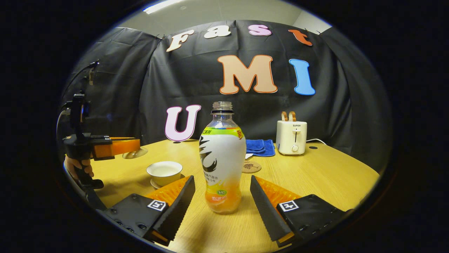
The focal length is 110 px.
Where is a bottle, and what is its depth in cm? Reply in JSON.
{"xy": [222, 138], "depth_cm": 13.2}
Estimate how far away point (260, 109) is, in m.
0.663
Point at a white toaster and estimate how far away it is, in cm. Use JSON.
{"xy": [292, 128], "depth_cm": 41.6}
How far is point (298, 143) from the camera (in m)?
0.410
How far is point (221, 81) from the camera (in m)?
0.688
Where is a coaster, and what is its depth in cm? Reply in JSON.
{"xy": [251, 167], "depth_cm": 36.0}
